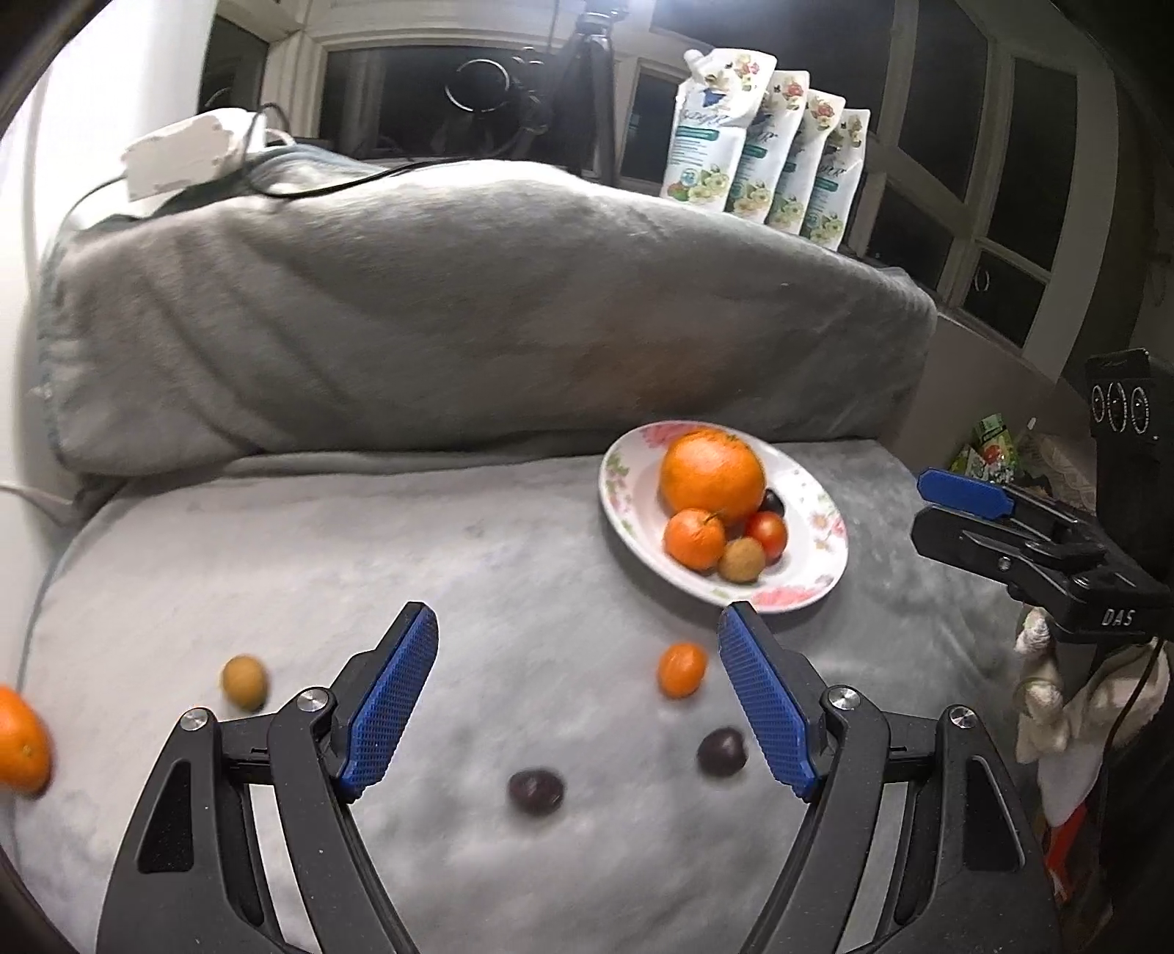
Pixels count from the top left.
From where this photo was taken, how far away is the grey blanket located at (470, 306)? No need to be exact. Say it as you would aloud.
twenty-four centimetres
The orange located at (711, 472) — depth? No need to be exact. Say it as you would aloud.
twenty-seven centimetres
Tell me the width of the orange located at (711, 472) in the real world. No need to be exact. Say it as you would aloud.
seven centimetres
